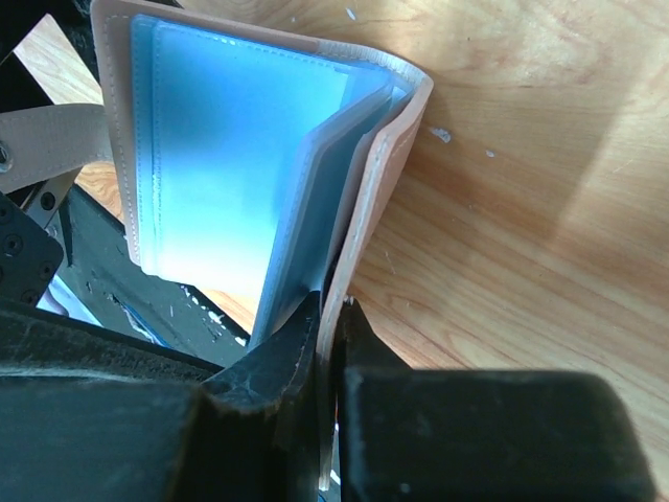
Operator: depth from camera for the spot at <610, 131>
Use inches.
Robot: 3.9in
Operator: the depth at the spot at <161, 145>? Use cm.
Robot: 14.0cm
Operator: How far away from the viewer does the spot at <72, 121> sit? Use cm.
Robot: 15.4cm
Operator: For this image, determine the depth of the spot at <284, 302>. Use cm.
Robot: 12.2cm
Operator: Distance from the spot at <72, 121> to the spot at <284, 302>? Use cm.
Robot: 10.0cm
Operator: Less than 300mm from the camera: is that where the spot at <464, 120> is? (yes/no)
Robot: Yes
